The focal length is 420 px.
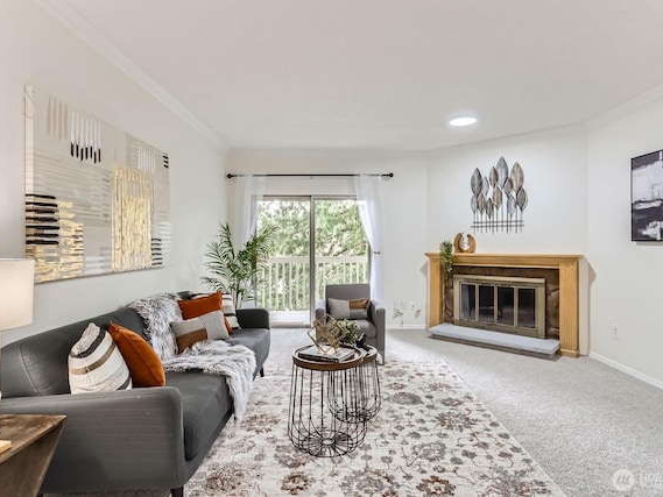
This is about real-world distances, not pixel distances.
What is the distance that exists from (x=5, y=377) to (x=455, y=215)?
4735 millimetres

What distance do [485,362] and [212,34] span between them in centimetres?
364

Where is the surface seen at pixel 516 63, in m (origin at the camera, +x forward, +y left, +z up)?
(2.83, -1.28, 1.28)

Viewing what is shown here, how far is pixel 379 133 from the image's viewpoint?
4670 mm

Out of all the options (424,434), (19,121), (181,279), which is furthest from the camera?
(181,279)

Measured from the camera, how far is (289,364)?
13.5ft

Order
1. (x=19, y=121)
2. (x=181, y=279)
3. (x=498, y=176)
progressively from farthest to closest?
(x=498, y=176), (x=181, y=279), (x=19, y=121)

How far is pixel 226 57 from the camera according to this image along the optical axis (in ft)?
9.23

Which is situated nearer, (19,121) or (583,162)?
(19,121)

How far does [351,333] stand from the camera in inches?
113

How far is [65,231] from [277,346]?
293 centimetres

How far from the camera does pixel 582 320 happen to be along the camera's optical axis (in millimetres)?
4296

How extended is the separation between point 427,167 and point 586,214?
2061 millimetres

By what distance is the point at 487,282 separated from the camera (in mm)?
4985

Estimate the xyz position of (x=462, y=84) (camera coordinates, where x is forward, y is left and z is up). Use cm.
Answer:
(322, -102, 128)

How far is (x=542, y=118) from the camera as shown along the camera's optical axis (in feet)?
13.5

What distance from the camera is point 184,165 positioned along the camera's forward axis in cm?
408

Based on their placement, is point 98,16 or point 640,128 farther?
point 640,128

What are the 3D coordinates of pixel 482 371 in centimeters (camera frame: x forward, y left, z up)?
(380, -140, -114)

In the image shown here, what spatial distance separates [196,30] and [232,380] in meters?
2.06

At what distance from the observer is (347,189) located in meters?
5.73

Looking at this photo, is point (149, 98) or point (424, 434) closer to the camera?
point (424, 434)

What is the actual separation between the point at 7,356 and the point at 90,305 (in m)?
0.81
